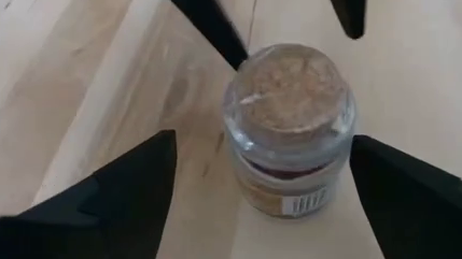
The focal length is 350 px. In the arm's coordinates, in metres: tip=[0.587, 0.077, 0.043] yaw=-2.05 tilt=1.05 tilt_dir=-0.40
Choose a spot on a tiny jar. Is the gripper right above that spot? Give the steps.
Tiny jar: at (290, 106)
Where the gripper would land: (267, 148)
Error right in the image ≈ 0.007 m
Error up in the image ≈ 0.000 m
Image right, in the arm's axes = (cos(yaw), sin(yaw)) = (cos(-2.05), sin(-2.05)) = (-0.461, -0.887)
Image up, in the arm's axes = (-sin(yaw), cos(yaw)) = (0.887, -0.461)
Move = error right * image right + error up * image up = 0.007 * (-0.461, -0.887) + 0.000 * (0.887, -0.461) = (-0.003, -0.006) m
New position = tip + move = (0.587, 0.077) + (-0.003, -0.006) = (0.584, 0.071) m
Distance to move = sqrt((-0.003)^2 + (-0.006)^2) = 0.007 m
Lined up (within 0.02 m)? 0.007 < 0.02, so yes
